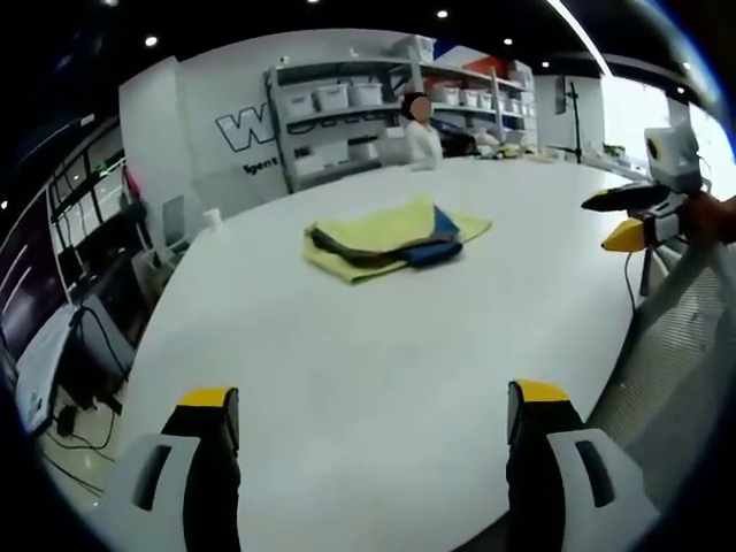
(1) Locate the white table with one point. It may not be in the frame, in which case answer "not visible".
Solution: (345, 357)
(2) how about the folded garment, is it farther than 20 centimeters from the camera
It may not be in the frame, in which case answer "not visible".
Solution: Yes.
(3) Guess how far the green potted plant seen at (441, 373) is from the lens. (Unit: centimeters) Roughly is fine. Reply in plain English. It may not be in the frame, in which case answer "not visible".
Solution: not visible
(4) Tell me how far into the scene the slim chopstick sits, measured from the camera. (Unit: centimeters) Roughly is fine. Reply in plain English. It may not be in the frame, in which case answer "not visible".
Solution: not visible
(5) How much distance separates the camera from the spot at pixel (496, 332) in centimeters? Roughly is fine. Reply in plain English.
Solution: The depth at the spot at pixel (496, 332) is 22 centimeters.
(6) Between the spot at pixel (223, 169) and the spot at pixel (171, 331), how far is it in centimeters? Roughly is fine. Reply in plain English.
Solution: The segment joining the spot at pixel (171, 331) and the spot at pixel (223, 169) has a length of 118 centimeters.
